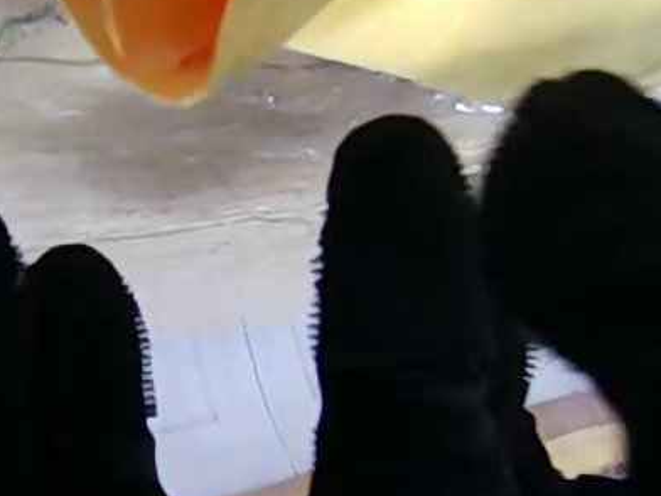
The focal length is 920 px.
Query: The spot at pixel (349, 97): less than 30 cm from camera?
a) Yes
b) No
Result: a
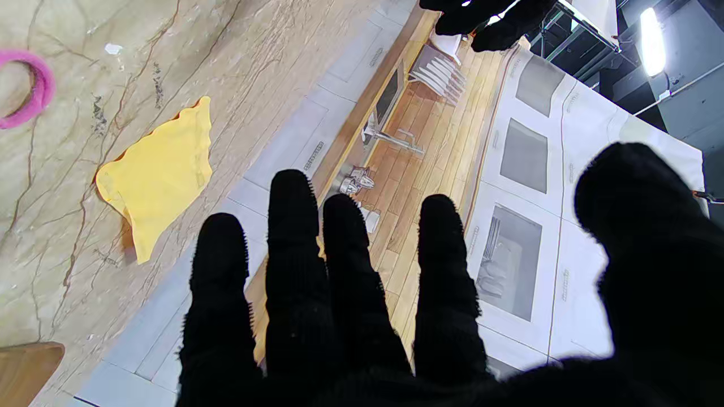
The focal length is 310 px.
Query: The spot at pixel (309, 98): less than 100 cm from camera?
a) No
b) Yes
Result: b
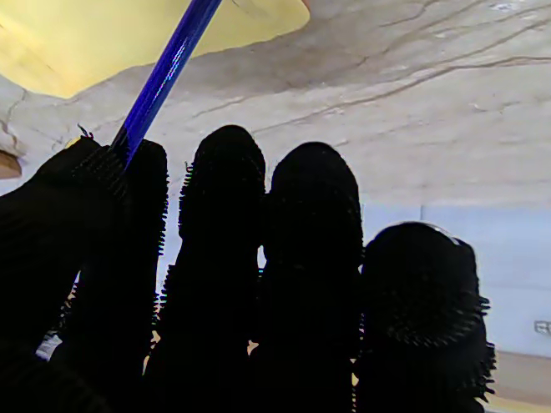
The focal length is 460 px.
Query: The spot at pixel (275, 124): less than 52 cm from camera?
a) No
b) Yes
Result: b
